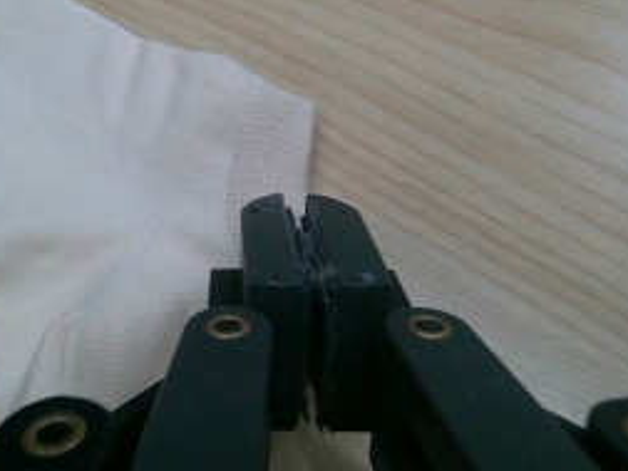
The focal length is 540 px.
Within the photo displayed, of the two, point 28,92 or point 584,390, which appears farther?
point 28,92

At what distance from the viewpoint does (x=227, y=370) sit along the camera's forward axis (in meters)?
0.06

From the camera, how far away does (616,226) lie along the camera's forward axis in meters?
0.12

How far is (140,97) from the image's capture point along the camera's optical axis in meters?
0.14

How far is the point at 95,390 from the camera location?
84 mm

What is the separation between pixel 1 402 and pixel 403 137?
0.339ft

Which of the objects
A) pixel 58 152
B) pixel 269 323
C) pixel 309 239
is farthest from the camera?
pixel 58 152

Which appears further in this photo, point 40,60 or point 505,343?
point 40,60

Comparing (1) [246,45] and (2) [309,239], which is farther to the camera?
(1) [246,45]

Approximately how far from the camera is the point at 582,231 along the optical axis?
0.12m

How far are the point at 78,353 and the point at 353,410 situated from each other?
4.5cm

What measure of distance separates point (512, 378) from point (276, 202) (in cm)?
4.8

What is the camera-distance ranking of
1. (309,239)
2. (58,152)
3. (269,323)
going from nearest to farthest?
(269,323), (309,239), (58,152)

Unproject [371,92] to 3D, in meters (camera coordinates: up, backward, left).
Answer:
(0.036, -0.139, -0.014)

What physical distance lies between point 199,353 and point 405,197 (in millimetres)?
72

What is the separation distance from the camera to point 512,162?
0.13 metres

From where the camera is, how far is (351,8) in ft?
0.51

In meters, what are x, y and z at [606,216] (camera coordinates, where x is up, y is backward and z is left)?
(0.004, -0.120, -0.061)

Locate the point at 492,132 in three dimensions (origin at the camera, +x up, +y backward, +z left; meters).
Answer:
(0.024, -0.132, -0.042)

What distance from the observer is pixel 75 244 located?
118 mm

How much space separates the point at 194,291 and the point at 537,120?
92mm

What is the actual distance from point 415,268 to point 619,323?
0.04 meters

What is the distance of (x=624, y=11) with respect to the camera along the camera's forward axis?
14.9 centimetres
